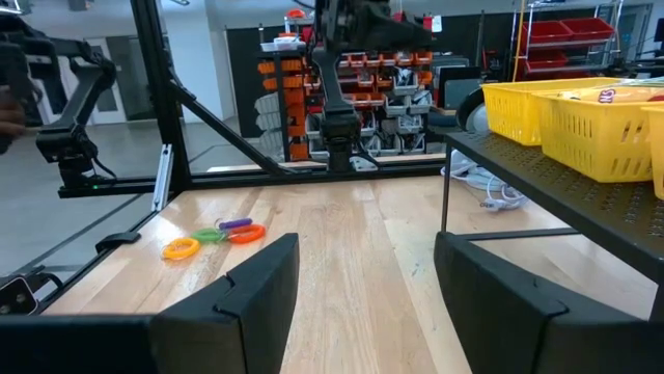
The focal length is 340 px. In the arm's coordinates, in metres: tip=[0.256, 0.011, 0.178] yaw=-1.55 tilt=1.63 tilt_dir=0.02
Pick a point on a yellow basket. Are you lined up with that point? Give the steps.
Yellow basket: at (596, 139)
Spot straight below the gripper: below the picture
Error right in the picture ≈ 0.173 m
Error up in the picture ≈ 0.131 m
Picture right, in the arm's axes = (cos(yaw), sin(yaw)) = (cos(-1.55), sin(-1.55)) = (0.021, -1.000)
Picture up, in the arm's axes = (-sin(yaw), cos(yaw)) = (1.000, 0.021)
Move = error right × picture right + error up × picture up = 0.173 × (0.021, -1.000) + 0.131 × (1.000, 0.021) = (0.135, -0.170) m
New position = tip + move = (0.256, 0.011) + (0.135, -0.170) = (0.391, -0.159) m
Length of the move = √(0.135² + (-0.170)²) = 0.217 m
Lined up (within 0.02 m)? 0.217 ≥ 0.02, so no
